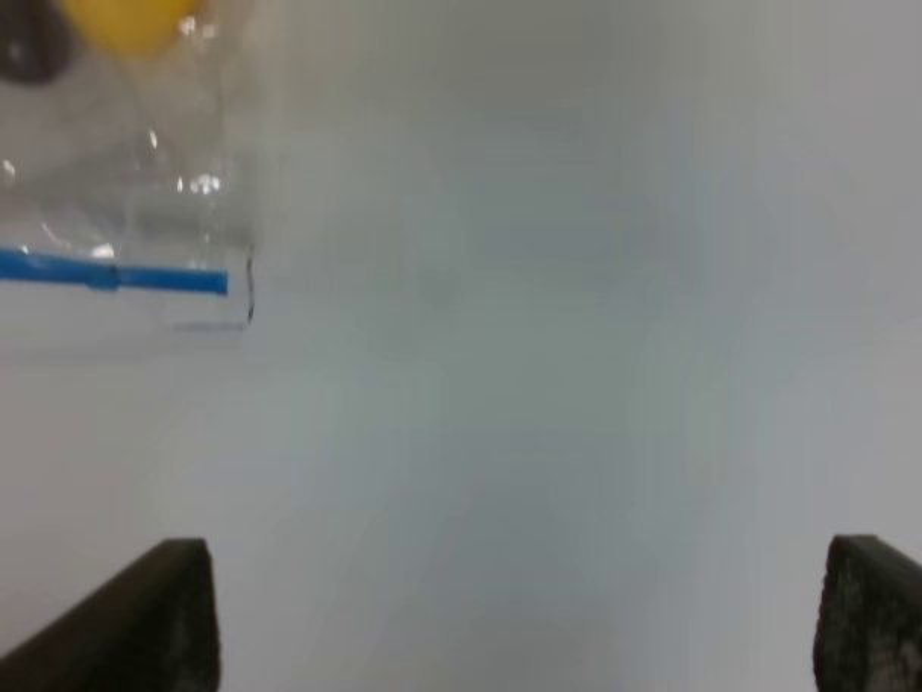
What is the forward (approach-axis) distance from the jaw tips to the yellow fruit, in mm? Answer in a sentence.
Counting only the direction the gripper points, the yellow fruit is ahead of the jaw tips by 356 mm.
Which horizontal and vertical shift centers the end effector on the yellow fruit, in mm? Answer in a sentence.
To aim the arm at the yellow fruit, jog it 161 mm left and 52 mm up.
